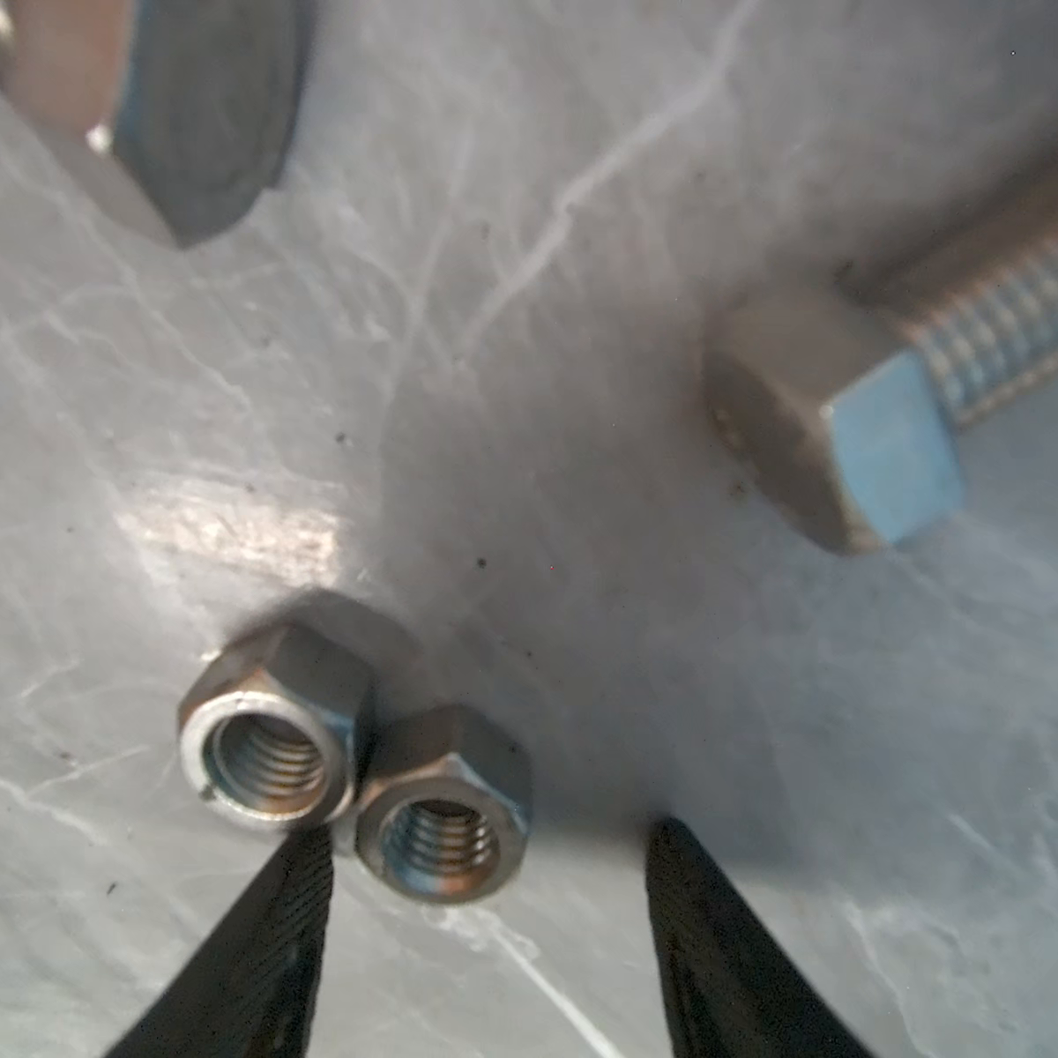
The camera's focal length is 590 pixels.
1. What's the grasp width for the silver nut at pixel x=446, y=791? (Unit: mm) No need to be exact.
23
